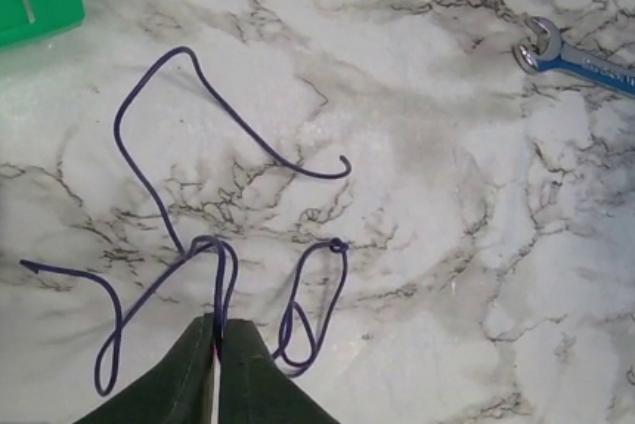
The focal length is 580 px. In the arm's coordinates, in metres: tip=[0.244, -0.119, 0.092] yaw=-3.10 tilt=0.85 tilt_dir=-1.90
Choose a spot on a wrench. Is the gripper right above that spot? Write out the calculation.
Wrench: pixel (548, 53)
Spot straight below the gripper: (154, 289)
Offset right in the picture ≈ 0.190 m
Offset up in the picture ≈ 0.104 m
Picture right, in the arm's axes = (cos(yaw), sin(yaw)) = (cos(-3.10), sin(-3.10)) = (-0.999, -0.042)
Picture up, in the arm's axes = (-sin(yaw), cos(yaw)) = (0.042, -0.999)
Move = offset right * picture right + offset up * picture up = 0.190 * (-0.999, -0.042) + 0.104 * (0.042, -0.999) = (-0.185, -0.112) m
New position = tip + move = (0.244, -0.119) + (-0.185, -0.112) = (0.059, -0.231) m
Distance to move = sqrt((-0.185)^2 + (-0.112)^2) = 0.216 m
Lined up (within 0.02 m)? 0.216 >= 0.02, so no
